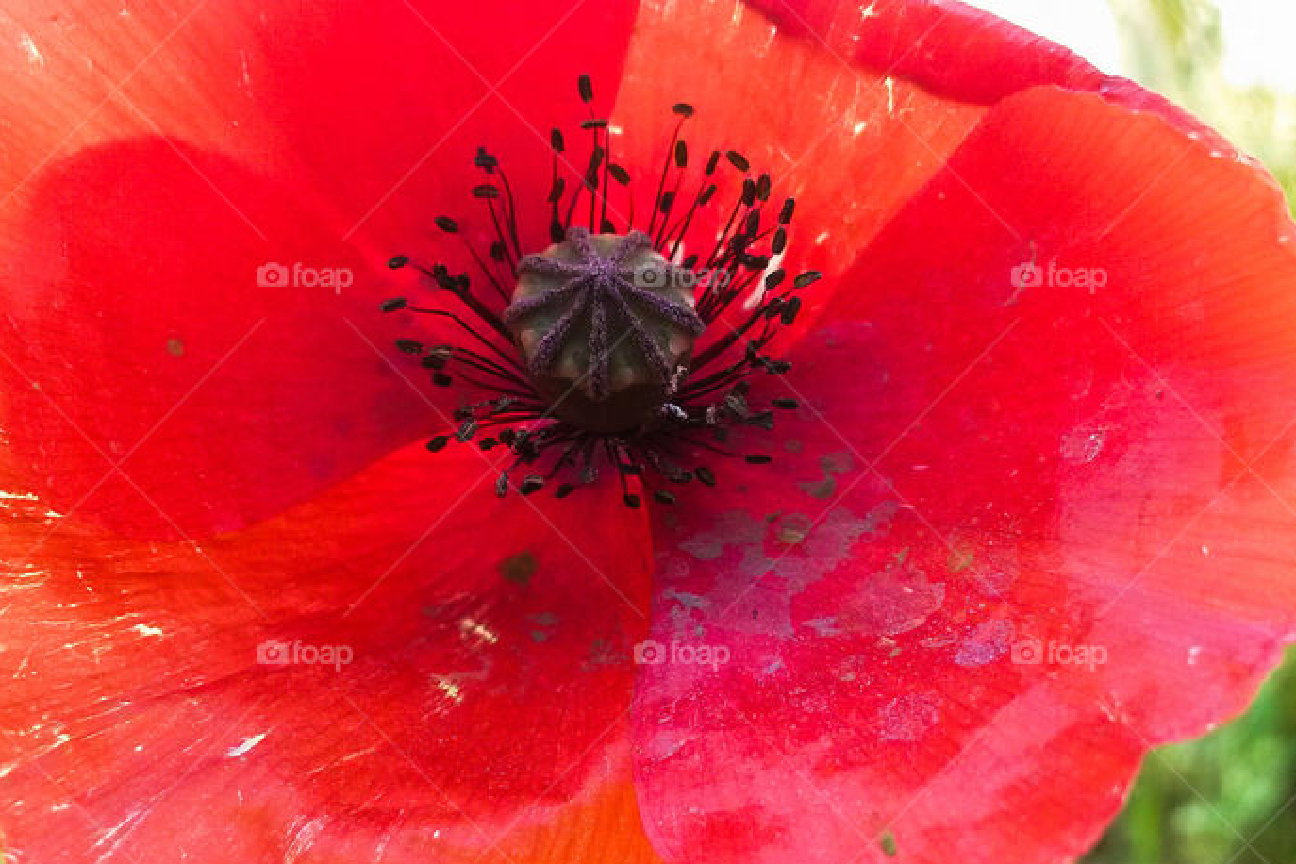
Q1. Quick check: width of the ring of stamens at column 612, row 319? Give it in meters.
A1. The ring of stamens at column 612, row 319: about 0.021 m.

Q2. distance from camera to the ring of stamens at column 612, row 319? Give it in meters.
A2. Looks like 0.108 m.

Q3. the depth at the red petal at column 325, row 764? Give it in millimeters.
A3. It's roughly 102 mm from the lens.

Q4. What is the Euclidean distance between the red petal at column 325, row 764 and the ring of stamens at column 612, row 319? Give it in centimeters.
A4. My estimate is 2.5 cm.

